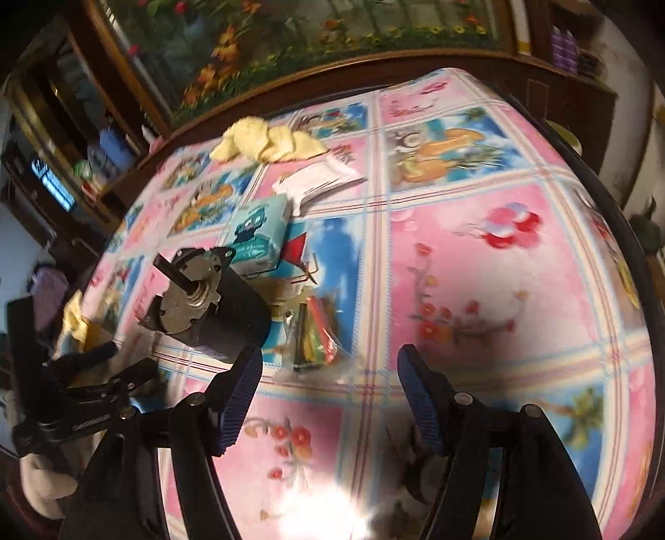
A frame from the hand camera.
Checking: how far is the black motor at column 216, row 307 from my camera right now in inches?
5.0
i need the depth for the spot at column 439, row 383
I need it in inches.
3.3
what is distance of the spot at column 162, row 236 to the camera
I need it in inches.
12.4
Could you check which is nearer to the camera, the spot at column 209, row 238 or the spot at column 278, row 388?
spot at column 278, row 388
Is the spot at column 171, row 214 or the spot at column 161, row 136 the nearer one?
spot at column 171, row 214
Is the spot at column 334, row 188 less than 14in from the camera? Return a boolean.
true
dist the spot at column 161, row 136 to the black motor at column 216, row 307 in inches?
61.3
